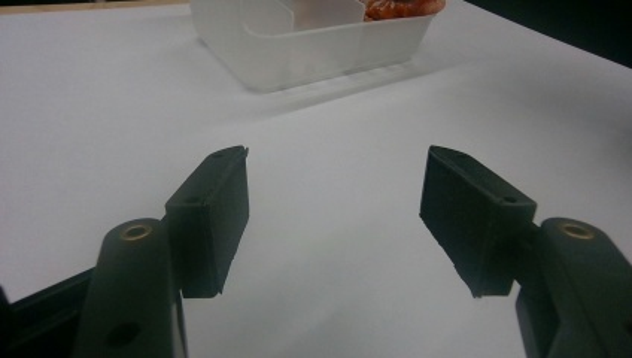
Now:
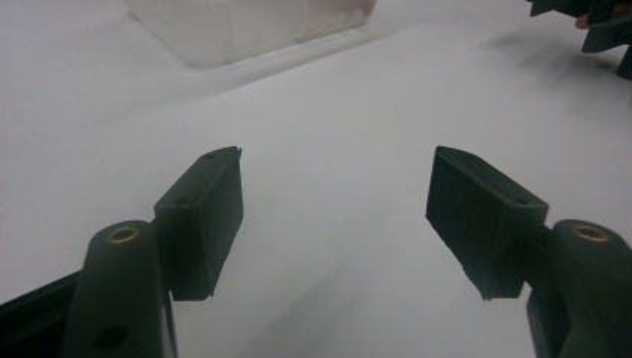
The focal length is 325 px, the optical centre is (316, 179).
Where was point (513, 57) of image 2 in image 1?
[555, 100]
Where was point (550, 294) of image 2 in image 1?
on the gripper
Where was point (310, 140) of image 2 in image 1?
[354, 166]
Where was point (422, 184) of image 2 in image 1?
hidden
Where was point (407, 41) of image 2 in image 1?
[449, 78]
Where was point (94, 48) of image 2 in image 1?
[167, 68]
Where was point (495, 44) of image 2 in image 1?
[537, 86]
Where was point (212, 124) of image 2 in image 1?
[266, 144]
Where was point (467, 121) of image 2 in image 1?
[505, 160]
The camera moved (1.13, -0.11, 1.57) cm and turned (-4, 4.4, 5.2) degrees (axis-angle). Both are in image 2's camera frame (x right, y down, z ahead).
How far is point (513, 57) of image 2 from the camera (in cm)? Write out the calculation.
Match in image 1: (555, 100)
Lens distortion: small
With the camera's turn undone = (555, 100) rotated by (4, -4.4, -5.2) degrees = (514, 60)
Shift in y = 60 − 57 = 3 px, too small to triangulate
Depth by eye ≈ 36.0 cm
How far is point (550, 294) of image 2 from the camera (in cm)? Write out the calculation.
Match in image 1: it moves with the camera, so can't triangulate
Depth by eye ≈ 6.5 cm
